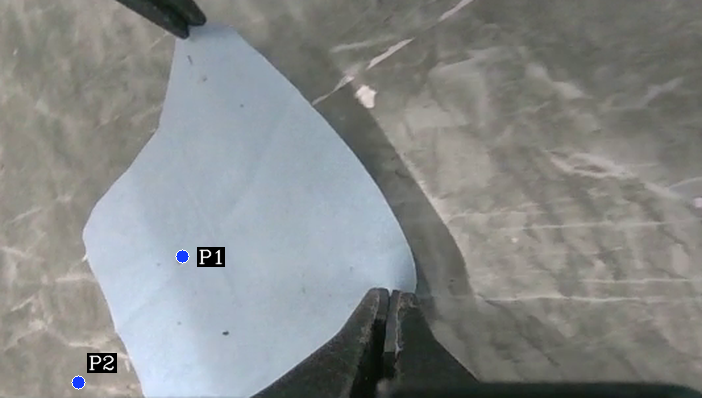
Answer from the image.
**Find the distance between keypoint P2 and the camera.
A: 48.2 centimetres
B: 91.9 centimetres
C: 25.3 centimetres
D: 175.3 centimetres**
C

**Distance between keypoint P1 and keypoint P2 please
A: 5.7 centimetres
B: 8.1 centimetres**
B

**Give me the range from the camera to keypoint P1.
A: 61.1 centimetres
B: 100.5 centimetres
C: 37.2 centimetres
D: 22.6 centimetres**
D

